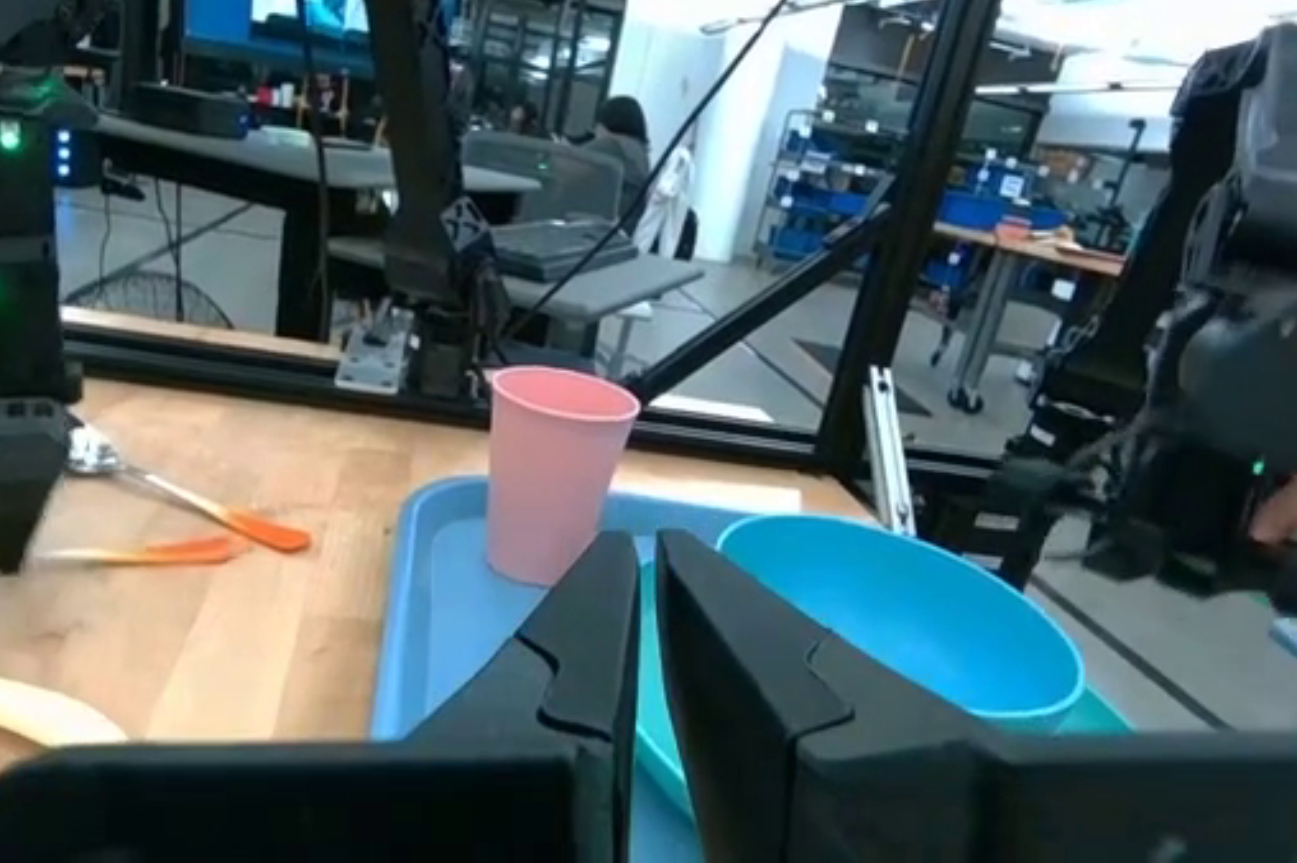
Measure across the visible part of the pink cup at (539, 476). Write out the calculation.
Physical size ≈ 6.7 cm
Endpoints: (492, 473), (609, 481)
Apparent size = √((609 − 492)² + (481 − 473)²) = 117 px
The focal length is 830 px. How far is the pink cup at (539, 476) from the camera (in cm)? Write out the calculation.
Depth = focal length × physical size ÷ apparent size = 830 × 6.7 ÷ 117 = 47.5 cm
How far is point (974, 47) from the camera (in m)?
0.665
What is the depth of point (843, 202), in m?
5.152
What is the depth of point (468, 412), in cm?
70.5
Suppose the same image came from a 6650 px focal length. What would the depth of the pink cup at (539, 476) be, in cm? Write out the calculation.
Depth = focal length × physical size ÷ apparent size = 6650 × 6.7 ÷ 117 = 380.8 cm
